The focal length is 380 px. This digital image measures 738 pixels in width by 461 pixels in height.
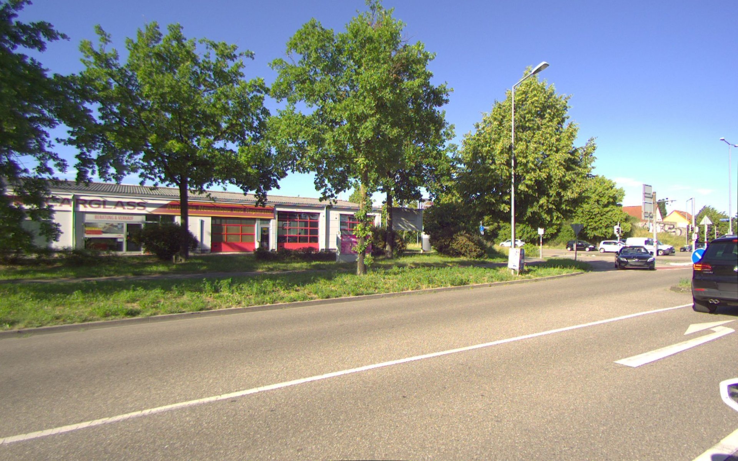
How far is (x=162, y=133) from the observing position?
16050 mm

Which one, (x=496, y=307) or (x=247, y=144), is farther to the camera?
(x=247, y=144)

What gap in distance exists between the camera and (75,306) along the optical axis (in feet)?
26.1

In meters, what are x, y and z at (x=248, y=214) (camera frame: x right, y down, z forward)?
(-9.97, -1.49, 30.73)

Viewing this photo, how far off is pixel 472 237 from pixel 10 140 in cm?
2418

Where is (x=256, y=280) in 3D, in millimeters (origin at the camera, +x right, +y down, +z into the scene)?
(-3383, 1325, 11073)

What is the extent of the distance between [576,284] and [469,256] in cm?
1351

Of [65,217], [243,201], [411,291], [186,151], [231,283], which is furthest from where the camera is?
[243,201]

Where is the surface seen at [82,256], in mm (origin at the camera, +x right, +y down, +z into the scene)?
(-12572, 983, 16415)

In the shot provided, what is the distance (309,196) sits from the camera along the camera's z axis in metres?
40.9

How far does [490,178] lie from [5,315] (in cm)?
1610

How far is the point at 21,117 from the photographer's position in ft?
28.7

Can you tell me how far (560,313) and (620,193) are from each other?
227ft

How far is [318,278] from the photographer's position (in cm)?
1221

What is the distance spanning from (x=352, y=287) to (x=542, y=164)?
1140 cm

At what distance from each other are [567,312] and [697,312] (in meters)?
2.85

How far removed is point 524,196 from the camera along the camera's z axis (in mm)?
20319

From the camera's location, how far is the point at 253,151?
1644 centimetres

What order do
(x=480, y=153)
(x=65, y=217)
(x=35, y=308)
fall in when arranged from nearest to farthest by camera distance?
(x=35, y=308), (x=480, y=153), (x=65, y=217)

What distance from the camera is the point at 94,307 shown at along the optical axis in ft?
25.4

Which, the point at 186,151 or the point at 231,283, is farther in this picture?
the point at 186,151

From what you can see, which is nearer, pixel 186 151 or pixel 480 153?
pixel 186 151

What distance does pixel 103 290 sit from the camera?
31.4 feet
